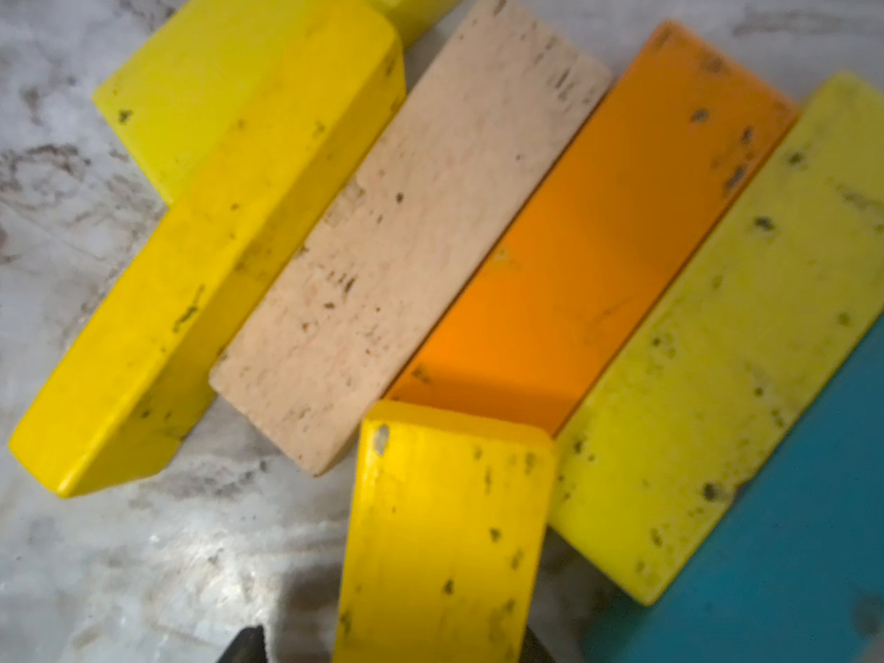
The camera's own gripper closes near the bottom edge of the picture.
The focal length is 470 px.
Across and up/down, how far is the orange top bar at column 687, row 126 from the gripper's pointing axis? 5.2 cm to the right, 8.9 cm up
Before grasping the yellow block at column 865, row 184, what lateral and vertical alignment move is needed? 8.0 cm to the right, 8.0 cm up
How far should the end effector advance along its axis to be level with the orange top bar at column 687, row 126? 3.1 cm
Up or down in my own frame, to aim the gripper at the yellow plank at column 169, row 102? up
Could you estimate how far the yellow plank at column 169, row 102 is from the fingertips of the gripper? 11.1 cm
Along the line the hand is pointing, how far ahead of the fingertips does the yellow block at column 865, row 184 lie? 2.3 cm
